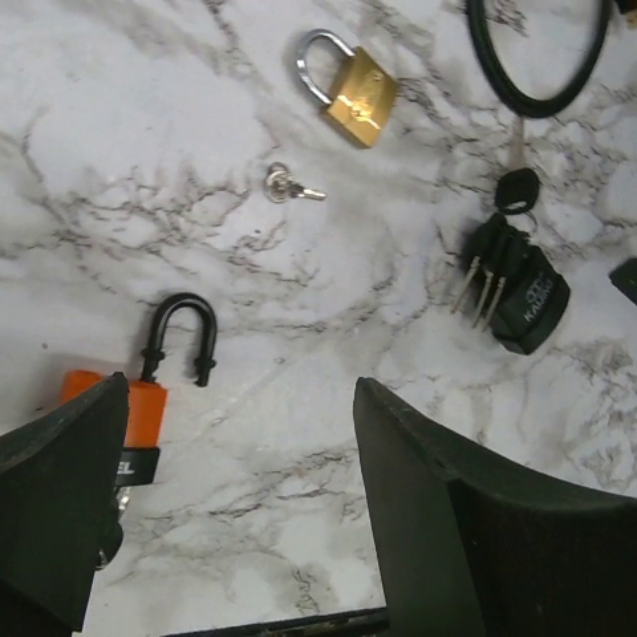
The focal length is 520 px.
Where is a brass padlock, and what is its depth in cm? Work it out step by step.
Location: (364, 89)
Edge pixels: (299, 41), (385, 122)
Size in the image = √((385 − 299)² + (122 − 41)²) = 118 px
Physical size ≈ 5.7 cm
Depth = focal length × physical size ÷ size in the image = 520 × 5.7 ÷ 118 = 25.1 cm
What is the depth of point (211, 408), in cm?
25.2
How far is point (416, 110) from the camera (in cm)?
28.3
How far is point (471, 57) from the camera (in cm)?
29.6
